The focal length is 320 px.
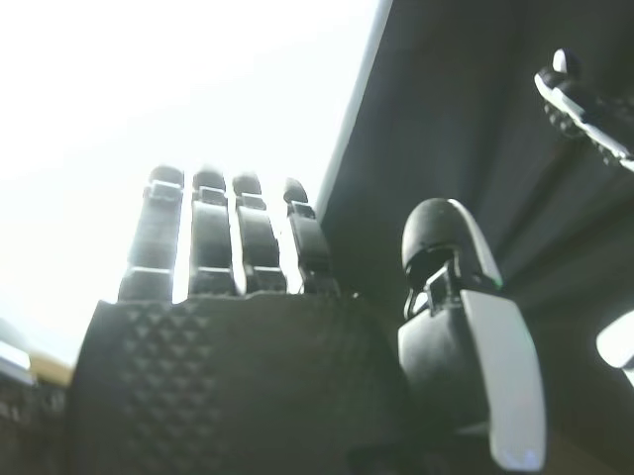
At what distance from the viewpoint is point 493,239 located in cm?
71.8
